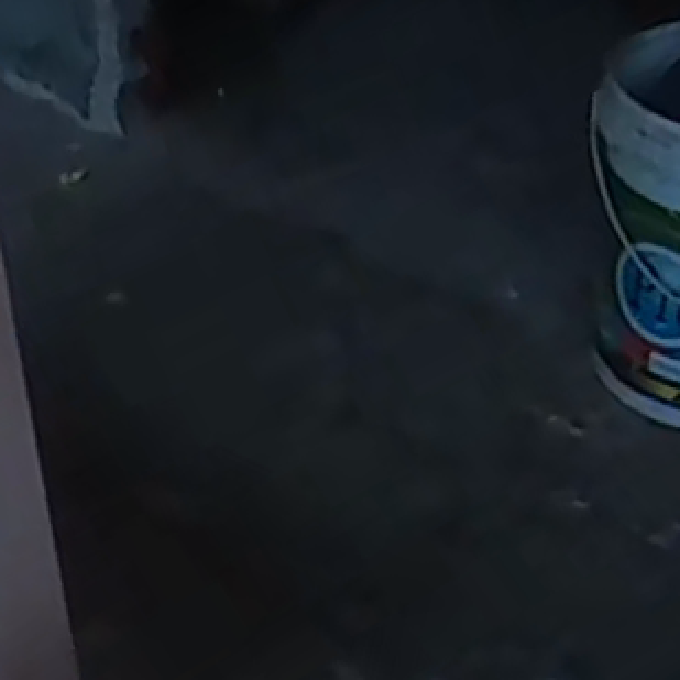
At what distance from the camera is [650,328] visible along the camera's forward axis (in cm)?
134.2

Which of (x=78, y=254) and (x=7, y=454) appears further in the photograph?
(x=78, y=254)

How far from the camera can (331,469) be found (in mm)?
1304

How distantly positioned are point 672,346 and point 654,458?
126mm

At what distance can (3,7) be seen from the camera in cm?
191.9

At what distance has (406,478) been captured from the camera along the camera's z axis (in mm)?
1299

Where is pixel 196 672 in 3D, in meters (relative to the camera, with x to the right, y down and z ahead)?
(-0.123, 0.287, 1.065)

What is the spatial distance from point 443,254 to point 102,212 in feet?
1.707

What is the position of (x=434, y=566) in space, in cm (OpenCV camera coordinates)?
(9.4, 22.5, 122.0)

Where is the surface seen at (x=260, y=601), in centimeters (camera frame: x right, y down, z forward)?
(-7.3, 24.3, 114.1)

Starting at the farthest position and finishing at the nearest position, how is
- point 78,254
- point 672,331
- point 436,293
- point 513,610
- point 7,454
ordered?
point 78,254 > point 436,293 > point 672,331 > point 513,610 > point 7,454

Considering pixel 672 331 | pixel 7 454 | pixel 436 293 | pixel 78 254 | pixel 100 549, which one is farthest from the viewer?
pixel 78 254

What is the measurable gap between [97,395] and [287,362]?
1.418ft

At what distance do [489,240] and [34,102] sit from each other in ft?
2.874

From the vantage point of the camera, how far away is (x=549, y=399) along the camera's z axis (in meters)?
1.399

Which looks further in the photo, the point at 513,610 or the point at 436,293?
the point at 436,293

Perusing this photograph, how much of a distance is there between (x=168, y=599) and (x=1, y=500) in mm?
613

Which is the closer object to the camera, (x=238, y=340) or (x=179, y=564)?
(x=179, y=564)

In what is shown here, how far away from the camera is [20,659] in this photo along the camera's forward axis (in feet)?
1.826

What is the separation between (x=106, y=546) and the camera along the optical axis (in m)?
1.084

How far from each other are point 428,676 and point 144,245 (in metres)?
0.861

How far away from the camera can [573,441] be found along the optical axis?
53.62 inches

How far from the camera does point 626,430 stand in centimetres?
138.2
